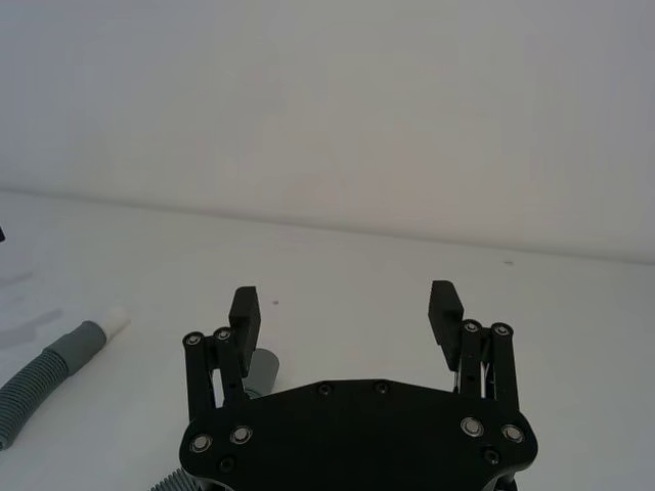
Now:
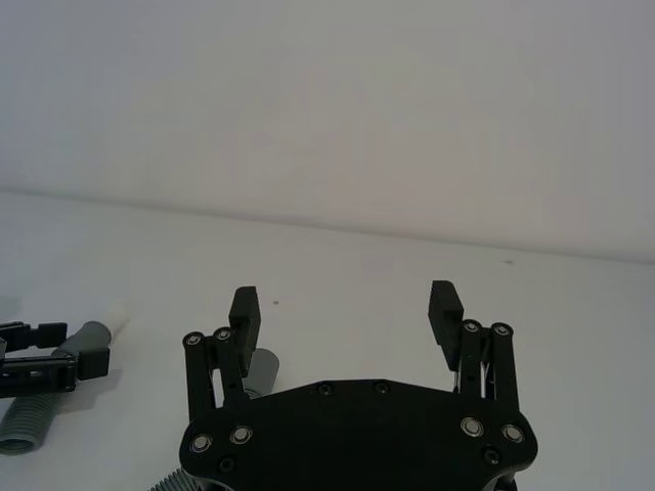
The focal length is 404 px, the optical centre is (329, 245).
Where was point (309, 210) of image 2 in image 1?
[308, 210]
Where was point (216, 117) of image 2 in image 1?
[215, 116]
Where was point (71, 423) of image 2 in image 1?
[70, 424]
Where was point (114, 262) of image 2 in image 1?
[112, 262]
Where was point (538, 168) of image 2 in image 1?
[537, 168]
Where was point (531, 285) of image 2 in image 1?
[530, 286]
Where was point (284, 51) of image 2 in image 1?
[283, 51]
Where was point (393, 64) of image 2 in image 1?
[393, 65]
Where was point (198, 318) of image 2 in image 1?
[199, 318]
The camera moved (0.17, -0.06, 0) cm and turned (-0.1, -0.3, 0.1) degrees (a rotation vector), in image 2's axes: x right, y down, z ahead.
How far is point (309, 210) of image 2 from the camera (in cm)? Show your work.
In image 1: (308, 210)
Lens distortion: small
Without the rotation = (308, 210) rotated by (0.1, 0.3, -0.1) degrees = (310, 209)
Parallax in x = 310 - 309 = 1 px, too small to triangulate
Estimated depth ~ 47.9 cm
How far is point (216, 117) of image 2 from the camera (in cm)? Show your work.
In image 1: (215, 116)
Lens distortion: small
Without the rotation = (215, 116) rotated by (0.1, 0.3, -0.1) degrees = (217, 116)
Parallax in x = 217 - 216 = 1 px, too small to triangulate
Estimated depth ~ 44.2 cm
